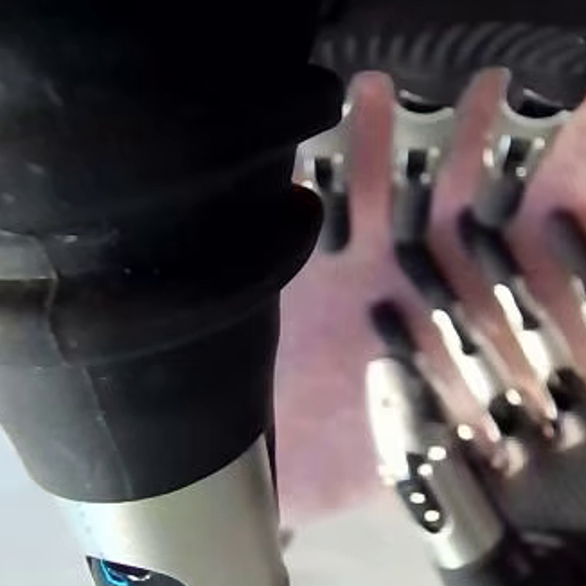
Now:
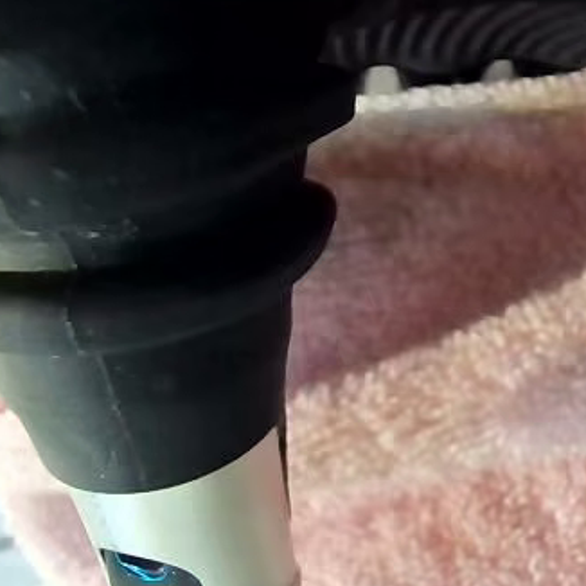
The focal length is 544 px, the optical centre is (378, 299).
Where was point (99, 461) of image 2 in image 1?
on the gripper
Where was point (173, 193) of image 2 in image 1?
on the gripper
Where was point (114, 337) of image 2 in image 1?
on the gripper
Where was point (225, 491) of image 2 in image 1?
on the gripper
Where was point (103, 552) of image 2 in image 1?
on the gripper
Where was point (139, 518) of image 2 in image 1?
on the gripper
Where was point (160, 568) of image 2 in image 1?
on the gripper
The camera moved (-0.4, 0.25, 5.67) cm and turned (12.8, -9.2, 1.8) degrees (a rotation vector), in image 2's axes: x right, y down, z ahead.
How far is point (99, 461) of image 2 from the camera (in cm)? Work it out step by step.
Match in image 1: it moves with the camera, so can't triangulate
Estimated depth: about 6.0 cm
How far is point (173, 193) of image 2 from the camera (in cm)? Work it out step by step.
Match in image 1: it moves with the camera, so can't triangulate
Estimated depth: about 4.7 cm
